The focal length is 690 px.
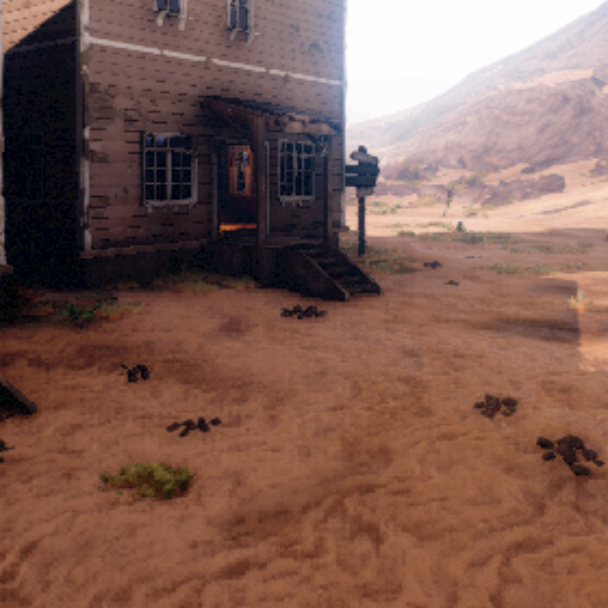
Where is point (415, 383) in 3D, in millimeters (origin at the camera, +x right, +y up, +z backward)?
(1394, -927, -8656)

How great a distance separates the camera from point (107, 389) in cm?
855

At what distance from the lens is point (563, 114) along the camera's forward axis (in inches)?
2062

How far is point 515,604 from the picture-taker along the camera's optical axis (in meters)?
4.39

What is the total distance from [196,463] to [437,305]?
26.5ft

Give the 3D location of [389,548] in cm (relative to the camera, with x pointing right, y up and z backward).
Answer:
(60, -162, -497)

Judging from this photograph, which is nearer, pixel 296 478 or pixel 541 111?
pixel 296 478

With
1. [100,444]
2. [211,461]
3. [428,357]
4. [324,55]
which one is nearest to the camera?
[211,461]

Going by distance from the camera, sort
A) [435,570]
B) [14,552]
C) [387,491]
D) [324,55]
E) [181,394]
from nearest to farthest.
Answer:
[435,570]
[14,552]
[387,491]
[181,394]
[324,55]

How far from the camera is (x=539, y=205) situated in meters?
40.9

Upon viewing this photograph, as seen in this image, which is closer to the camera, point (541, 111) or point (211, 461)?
point (211, 461)

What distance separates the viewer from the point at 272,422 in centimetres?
746

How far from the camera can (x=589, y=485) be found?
5797mm

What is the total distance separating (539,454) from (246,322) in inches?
244

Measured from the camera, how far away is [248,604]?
448 cm

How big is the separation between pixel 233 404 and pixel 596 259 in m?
16.5

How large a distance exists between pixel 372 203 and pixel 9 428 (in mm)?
47045

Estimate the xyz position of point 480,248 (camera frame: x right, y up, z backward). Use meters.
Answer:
(6.27, 2.01, -23.99)

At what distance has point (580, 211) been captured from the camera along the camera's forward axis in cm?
3540

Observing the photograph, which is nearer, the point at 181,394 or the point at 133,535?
the point at 133,535

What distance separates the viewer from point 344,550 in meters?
5.01

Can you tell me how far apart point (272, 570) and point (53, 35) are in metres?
12.0

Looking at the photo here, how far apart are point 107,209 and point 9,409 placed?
22.3 feet
